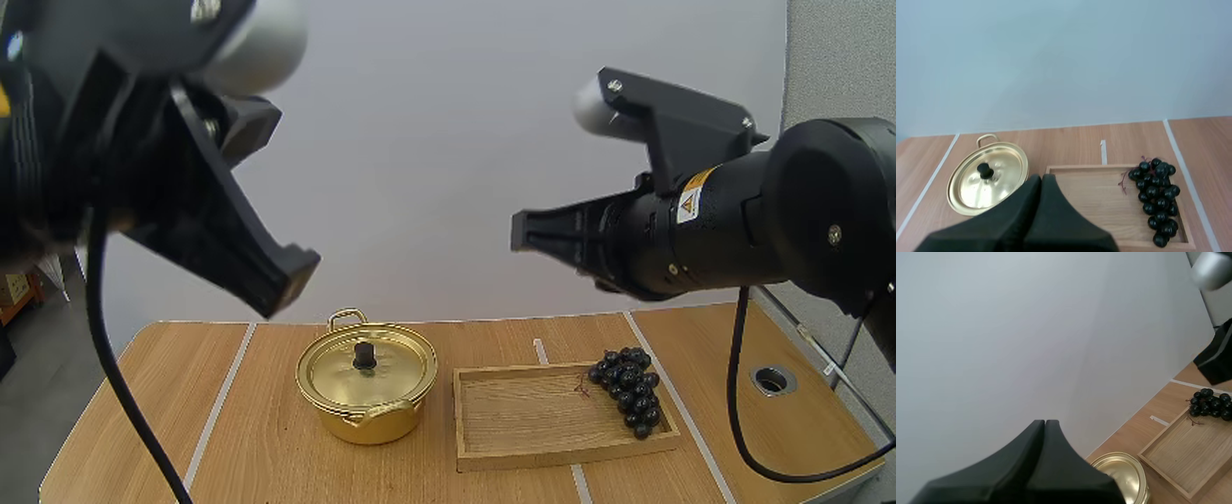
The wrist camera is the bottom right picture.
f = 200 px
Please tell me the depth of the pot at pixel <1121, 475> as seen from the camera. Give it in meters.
0.454m
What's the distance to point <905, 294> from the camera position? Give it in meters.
0.421m
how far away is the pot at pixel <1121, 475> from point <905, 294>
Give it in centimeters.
60.4cm
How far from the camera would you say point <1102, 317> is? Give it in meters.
0.582m
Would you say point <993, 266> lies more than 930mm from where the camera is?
no
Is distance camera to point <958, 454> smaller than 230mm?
no
